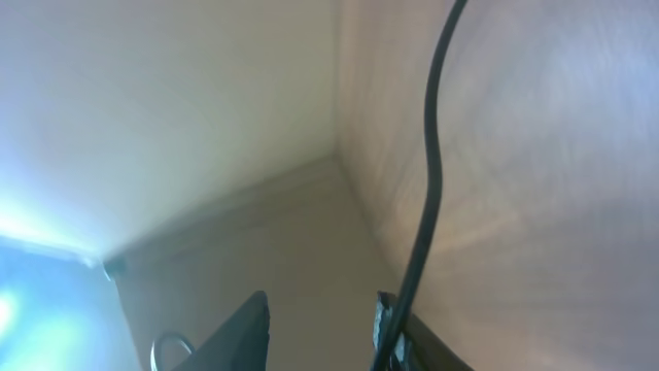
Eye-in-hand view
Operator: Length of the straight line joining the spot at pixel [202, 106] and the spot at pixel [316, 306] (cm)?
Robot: Roughly 58 centimeters
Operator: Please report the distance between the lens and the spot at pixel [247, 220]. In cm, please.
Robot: Roughly 97 centimeters
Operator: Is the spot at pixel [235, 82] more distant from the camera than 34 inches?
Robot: No
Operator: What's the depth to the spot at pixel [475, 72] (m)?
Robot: Roughly 0.28 meters
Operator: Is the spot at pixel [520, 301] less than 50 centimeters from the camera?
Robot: Yes
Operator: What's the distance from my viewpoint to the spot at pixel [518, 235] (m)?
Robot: Roughly 0.32 meters
